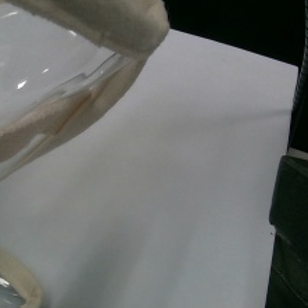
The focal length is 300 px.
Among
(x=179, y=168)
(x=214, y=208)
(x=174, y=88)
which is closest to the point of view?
(x=214, y=208)

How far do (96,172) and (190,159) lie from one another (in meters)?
0.090

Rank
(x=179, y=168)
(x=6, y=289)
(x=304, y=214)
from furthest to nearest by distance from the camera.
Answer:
(x=179, y=168) > (x=6, y=289) > (x=304, y=214)

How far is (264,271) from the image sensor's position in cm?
20.7

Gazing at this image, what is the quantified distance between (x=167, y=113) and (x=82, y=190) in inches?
6.02

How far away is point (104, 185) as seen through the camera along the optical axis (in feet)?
0.742

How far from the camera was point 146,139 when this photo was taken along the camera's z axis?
287 mm

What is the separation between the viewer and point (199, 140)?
30.6 centimetres

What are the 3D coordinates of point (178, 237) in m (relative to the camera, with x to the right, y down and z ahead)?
(0.015, 0.056, 0.208)

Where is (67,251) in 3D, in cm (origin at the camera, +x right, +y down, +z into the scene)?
(-5.2, 5.9, 17.5)

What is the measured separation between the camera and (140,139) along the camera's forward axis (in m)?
0.284

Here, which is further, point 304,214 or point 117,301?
point 117,301

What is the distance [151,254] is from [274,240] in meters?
0.092

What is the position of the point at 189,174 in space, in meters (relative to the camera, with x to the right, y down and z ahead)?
(0.028, 0.017, 0.263)

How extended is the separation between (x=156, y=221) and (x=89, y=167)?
2.67 inches

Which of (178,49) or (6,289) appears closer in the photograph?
(6,289)

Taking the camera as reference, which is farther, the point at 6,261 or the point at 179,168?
the point at 179,168

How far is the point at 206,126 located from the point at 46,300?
236 mm

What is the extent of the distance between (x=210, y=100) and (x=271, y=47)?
0.396 m

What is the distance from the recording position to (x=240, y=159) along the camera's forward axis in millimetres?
300

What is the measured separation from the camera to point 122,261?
0.182 m

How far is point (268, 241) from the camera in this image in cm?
22.7

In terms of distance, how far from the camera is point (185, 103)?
1.184 feet
